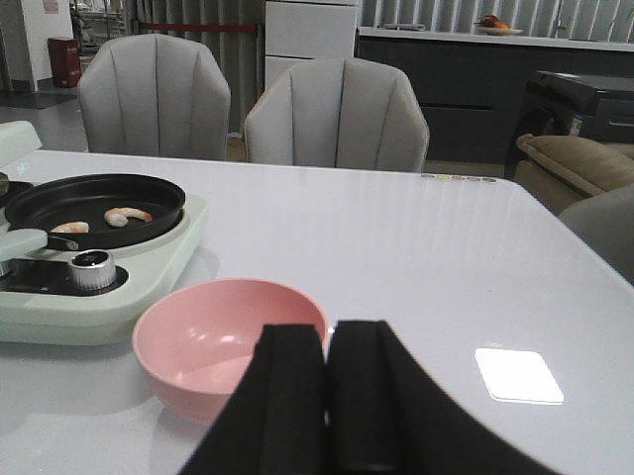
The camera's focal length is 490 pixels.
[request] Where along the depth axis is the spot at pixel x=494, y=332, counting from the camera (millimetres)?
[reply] approximately 453 mm
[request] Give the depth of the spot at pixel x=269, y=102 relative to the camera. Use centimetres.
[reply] approximately 128.3 cm
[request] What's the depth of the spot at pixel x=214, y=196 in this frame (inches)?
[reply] approximately 29.1 in
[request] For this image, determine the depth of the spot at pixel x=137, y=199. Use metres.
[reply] approximately 0.554 m
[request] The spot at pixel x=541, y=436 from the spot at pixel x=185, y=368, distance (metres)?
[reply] approximately 0.252 m
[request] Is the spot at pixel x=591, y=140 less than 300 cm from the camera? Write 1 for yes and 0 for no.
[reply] 1
